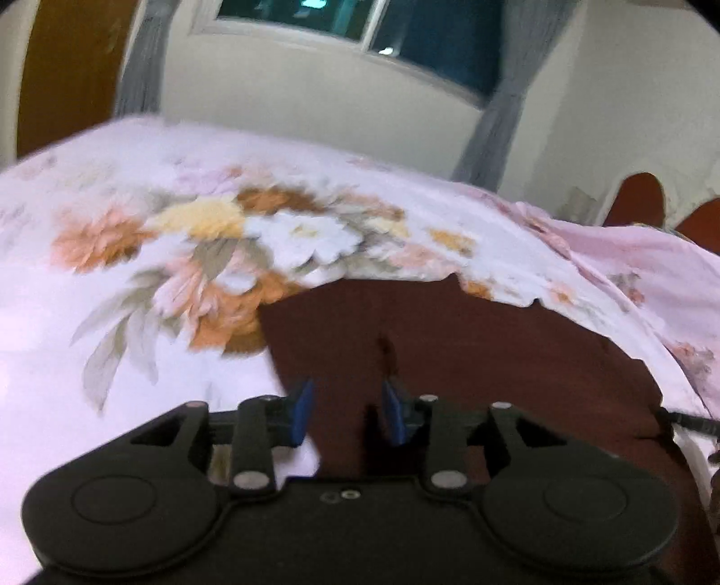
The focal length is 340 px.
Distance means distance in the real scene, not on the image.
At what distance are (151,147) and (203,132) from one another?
23.9 cm

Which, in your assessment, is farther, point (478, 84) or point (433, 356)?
point (478, 84)

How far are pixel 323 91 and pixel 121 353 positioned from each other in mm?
1622

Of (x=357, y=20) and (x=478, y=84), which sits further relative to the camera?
(x=478, y=84)

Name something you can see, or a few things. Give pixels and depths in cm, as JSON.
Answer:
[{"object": "dark maroon cloth garment", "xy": [450, 342], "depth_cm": 25.6}, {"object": "pink floral-printed bedsheet", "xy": [149, 252], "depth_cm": 24.9}]

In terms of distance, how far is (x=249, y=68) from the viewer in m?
1.246

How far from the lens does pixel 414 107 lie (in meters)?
1.487

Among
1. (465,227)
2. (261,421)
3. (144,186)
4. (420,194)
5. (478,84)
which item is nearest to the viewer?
(261,421)

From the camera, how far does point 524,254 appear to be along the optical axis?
580 millimetres

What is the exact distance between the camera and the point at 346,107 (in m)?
1.444

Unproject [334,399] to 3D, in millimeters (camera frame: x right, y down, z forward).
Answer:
(-11, 52, 184)

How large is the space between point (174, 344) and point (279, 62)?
5.324ft

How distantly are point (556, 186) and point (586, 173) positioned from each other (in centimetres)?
22.6

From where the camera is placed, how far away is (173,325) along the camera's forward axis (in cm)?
19.7

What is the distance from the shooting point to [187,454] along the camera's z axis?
0.065 metres

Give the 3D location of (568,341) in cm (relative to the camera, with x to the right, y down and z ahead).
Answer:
(24.9, 4.0, 33.0)

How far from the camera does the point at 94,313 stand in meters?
0.177

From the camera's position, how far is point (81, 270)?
0.201m
